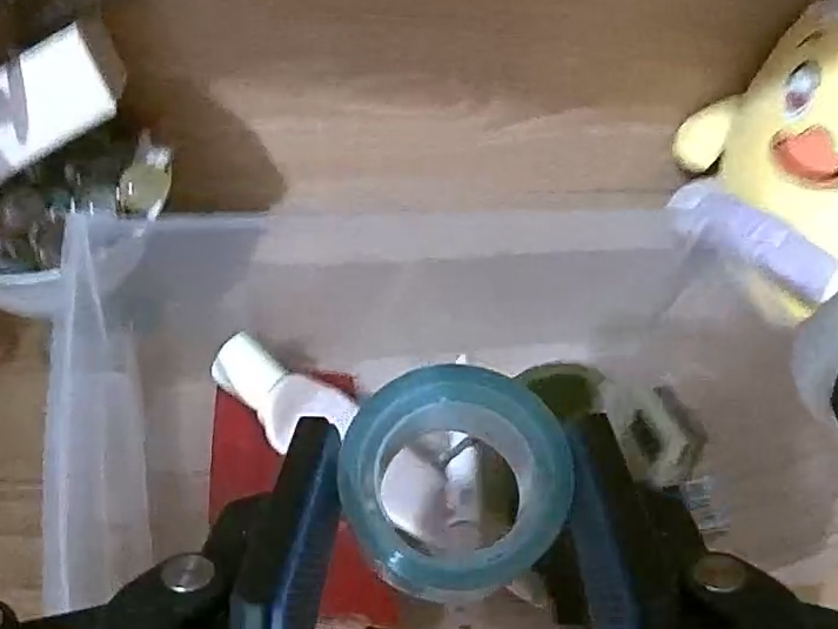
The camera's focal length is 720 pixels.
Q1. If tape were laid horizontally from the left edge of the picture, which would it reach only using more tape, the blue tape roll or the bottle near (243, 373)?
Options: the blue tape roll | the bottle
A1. the blue tape roll

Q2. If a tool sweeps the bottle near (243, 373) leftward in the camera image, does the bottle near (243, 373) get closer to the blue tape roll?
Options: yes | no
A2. no

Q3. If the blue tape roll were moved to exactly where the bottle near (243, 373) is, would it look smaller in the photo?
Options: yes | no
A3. yes

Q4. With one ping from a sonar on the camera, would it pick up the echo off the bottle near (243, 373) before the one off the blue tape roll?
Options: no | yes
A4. no

